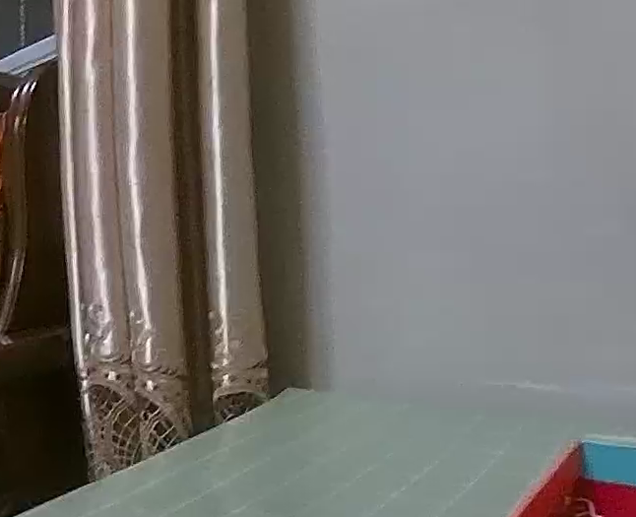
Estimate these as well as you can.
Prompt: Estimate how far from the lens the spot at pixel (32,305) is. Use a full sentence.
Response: The spot at pixel (32,305) appears at a camera distance of 780 mm.

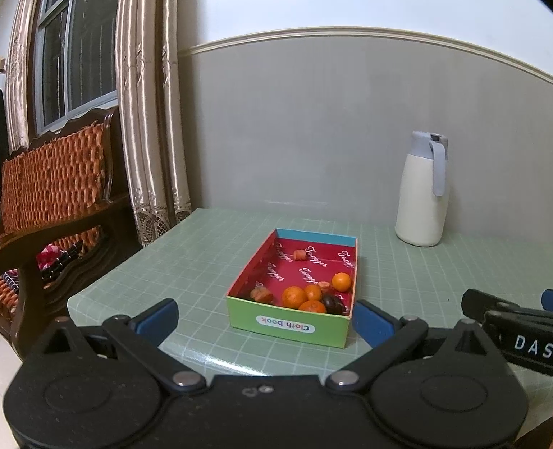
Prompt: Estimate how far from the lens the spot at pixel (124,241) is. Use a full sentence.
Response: The spot at pixel (124,241) appears at a camera distance of 835 mm.

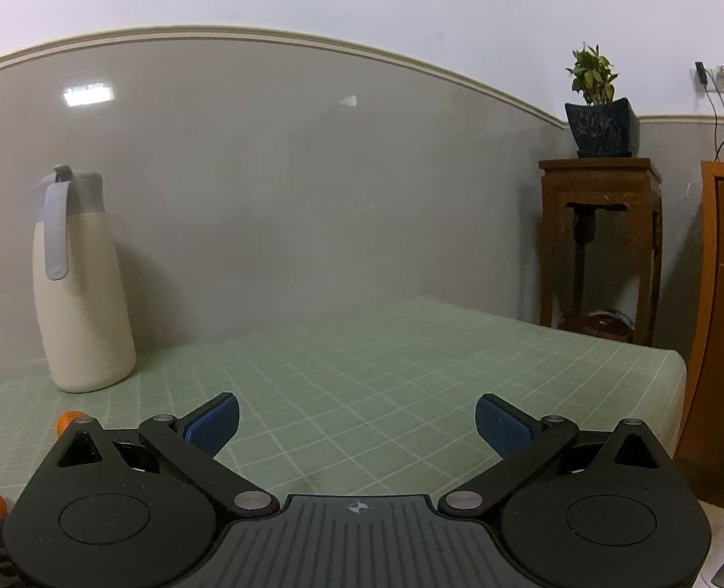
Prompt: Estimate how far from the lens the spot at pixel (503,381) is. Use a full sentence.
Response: The spot at pixel (503,381) appears at a camera distance of 337 mm.

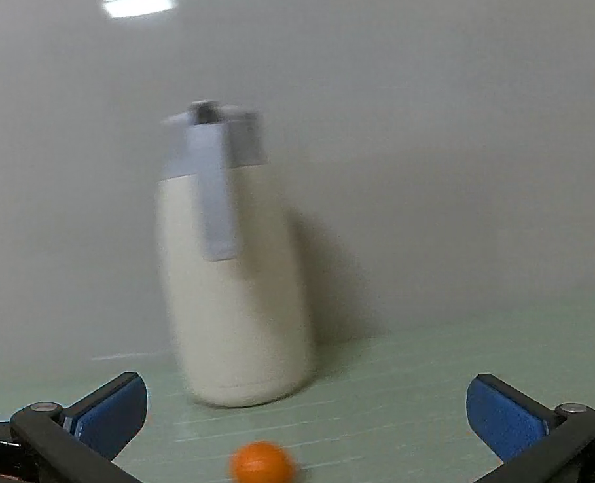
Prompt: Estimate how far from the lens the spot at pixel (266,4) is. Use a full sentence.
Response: The spot at pixel (266,4) appears at a camera distance of 543 mm.

